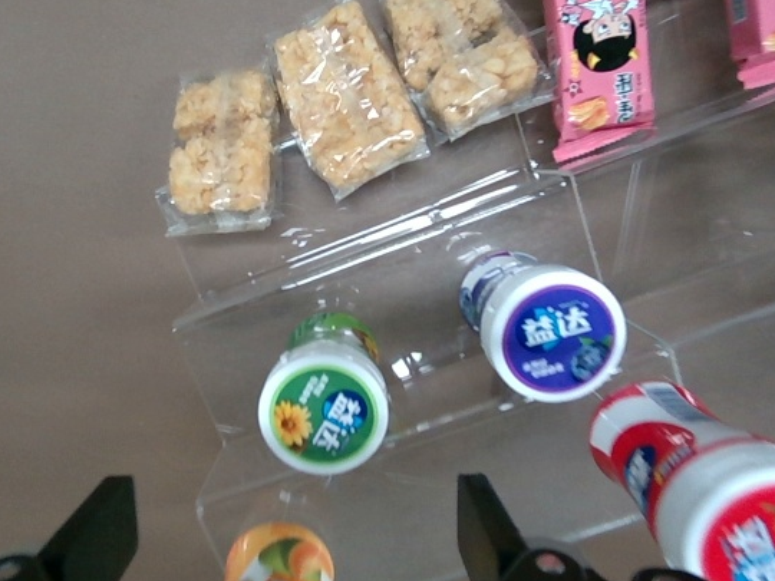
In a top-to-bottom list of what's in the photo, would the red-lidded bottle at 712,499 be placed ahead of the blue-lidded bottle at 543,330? no
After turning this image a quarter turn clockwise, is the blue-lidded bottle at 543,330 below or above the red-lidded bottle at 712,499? above
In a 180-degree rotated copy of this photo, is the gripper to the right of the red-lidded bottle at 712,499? yes
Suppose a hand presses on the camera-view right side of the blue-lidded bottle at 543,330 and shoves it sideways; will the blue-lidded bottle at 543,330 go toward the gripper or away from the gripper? toward the gripper
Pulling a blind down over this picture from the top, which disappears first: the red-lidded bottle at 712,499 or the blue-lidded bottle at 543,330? the blue-lidded bottle
